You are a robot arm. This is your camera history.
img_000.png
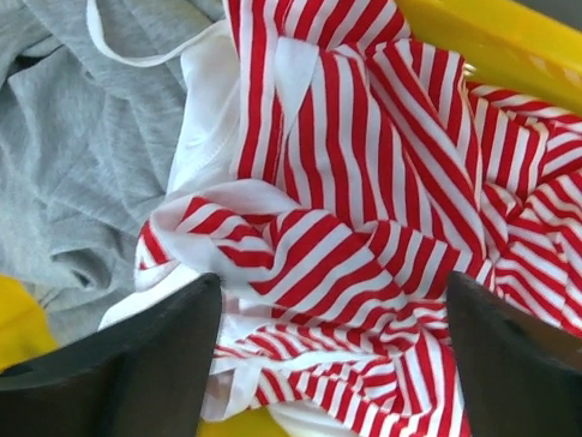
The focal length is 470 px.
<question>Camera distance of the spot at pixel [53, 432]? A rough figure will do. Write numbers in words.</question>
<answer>Six centimetres.</answer>
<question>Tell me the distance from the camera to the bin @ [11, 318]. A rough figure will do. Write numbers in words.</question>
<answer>Twenty-six centimetres.</answer>
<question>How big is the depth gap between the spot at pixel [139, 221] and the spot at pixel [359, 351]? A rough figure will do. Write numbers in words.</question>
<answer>Five centimetres.</answer>
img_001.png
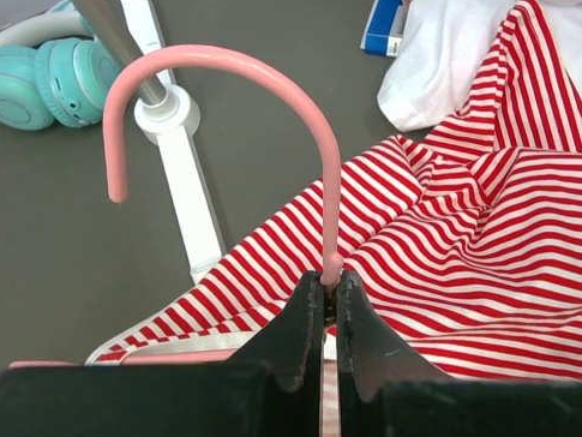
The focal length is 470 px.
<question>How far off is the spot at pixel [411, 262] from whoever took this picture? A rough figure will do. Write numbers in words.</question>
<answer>Thirty-three centimetres.</answer>
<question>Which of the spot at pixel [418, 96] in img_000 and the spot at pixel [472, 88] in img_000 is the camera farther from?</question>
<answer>The spot at pixel [472, 88] in img_000.</answer>
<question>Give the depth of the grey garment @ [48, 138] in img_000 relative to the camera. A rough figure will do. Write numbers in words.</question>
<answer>Twenty-two centimetres.</answer>
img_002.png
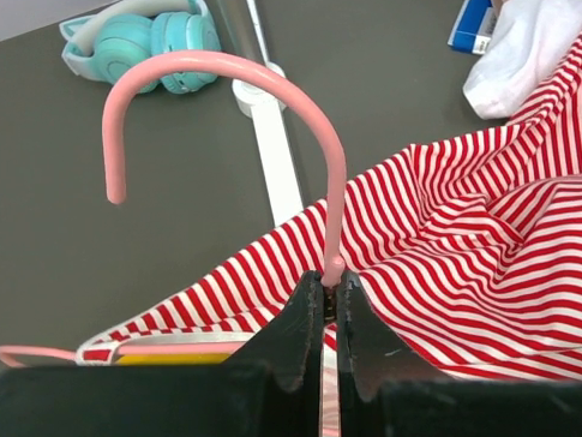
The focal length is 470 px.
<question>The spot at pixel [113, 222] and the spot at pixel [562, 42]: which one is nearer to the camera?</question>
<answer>The spot at pixel [562, 42].</answer>
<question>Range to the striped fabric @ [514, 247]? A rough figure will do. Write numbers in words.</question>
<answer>Thirty-five centimetres.</answer>
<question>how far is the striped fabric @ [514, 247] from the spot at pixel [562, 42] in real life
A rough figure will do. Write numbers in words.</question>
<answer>Nineteen centimetres.</answer>
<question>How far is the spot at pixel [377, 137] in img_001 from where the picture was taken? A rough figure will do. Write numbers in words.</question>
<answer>Forty-three centimetres.</answer>
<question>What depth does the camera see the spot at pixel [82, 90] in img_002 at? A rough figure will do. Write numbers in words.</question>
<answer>Fifty-eight centimetres.</answer>
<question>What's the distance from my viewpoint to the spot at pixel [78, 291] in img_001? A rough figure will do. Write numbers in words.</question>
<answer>Forty-four centimetres.</answer>
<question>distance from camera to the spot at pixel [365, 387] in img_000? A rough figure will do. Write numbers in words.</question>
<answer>Twenty centimetres.</answer>
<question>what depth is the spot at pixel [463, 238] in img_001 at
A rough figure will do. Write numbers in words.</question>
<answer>Thirty-three centimetres.</answer>
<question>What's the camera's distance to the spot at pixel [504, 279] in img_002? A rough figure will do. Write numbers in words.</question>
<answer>Thirty-four centimetres.</answer>
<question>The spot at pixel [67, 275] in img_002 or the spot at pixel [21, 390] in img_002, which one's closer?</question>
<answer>The spot at pixel [21, 390] in img_002.</answer>
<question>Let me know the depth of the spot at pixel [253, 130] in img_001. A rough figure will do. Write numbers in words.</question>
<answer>Forty-six centimetres.</answer>
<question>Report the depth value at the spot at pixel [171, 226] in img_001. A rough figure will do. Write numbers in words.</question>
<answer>Forty-four centimetres.</answer>
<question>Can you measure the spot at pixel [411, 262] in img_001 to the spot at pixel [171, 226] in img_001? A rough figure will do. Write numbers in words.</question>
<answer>Twenty-three centimetres.</answer>
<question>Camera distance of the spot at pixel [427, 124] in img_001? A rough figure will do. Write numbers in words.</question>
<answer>Thirty-nine centimetres.</answer>
